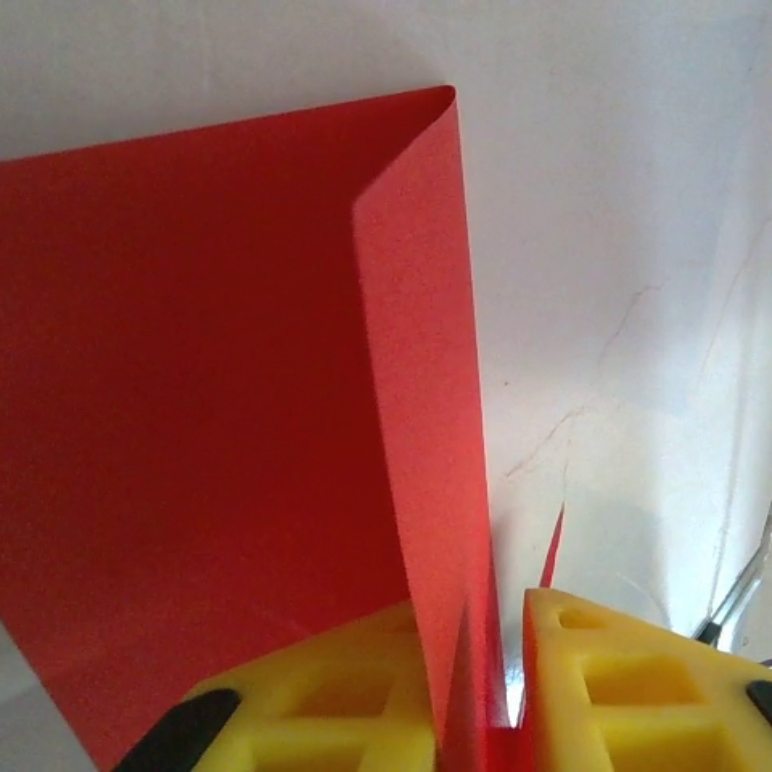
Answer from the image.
How far would my fingertips travel in a straight line to get to the paper @ x=225, y=449?
0.05 m

